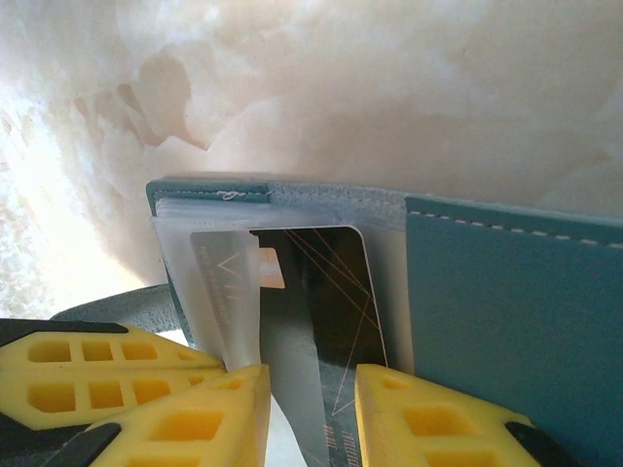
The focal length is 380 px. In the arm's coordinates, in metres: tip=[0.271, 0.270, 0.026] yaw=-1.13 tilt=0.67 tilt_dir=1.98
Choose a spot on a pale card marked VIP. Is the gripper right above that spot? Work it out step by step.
Pale card marked VIP: at (224, 282)
Going straight down, the gripper lands at: (325, 371)
Error right in the picture ≈ -0.036 m
Error up in the picture ≈ 0.013 m
Picture right, in the arm's axes = (cos(yaw), sin(yaw)) = (cos(-1.13), sin(-1.13)) = (0.427, -0.904)
Picture up, in the arm's axes = (-sin(yaw), cos(yaw)) = (0.904, 0.427)
Move = error right × picture right + error up × picture up = -0.036 × (0.427, -0.904) + 0.013 × (0.904, 0.427) = (-0.004, 0.038) m
New position = tip + move = (0.271, 0.270) + (-0.004, 0.038) = (0.267, 0.308) m
Distance to move = √((-0.004)² + 0.038²) = 0.038 m
Lined up (within 0.02 m)? 0.038 ≥ 0.02, so no
